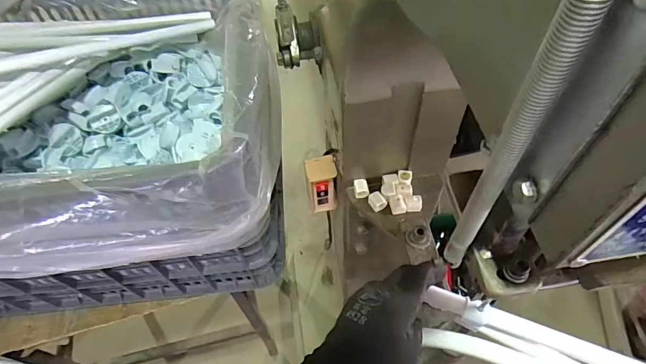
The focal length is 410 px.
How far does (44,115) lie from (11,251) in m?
0.274

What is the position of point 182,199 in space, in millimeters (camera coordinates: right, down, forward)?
(-162, 20, 469)

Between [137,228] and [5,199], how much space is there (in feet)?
0.452

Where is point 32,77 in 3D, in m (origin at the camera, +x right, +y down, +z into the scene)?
(-0.415, -0.149, 0.583)

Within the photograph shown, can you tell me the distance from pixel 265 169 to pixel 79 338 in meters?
1.254

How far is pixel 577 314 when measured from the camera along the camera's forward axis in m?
1.492

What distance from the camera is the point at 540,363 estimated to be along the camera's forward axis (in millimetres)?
340

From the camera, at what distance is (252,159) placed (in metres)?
0.506

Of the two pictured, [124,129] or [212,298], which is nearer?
[124,129]

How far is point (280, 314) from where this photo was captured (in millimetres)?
1454

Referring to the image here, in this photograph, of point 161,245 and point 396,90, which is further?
point 161,245

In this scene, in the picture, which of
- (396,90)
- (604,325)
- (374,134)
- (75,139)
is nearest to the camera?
(396,90)

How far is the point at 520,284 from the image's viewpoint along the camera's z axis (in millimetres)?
214

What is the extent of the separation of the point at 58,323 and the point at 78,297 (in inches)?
2.95

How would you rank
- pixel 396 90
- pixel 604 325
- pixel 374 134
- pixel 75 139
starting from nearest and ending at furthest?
pixel 396 90 → pixel 374 134 → pixel 75 139 → pixel 604 325

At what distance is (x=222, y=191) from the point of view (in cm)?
48.2

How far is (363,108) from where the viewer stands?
0.493m

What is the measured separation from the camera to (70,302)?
2.495 ft

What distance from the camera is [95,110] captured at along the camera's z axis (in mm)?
681

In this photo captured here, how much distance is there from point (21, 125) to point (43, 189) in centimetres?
30.5

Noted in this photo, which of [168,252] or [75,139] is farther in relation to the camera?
[75,139]

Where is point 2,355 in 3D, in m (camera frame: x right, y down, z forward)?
(-0.614, 0.333, 0.782)

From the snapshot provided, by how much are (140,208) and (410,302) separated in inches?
12.91
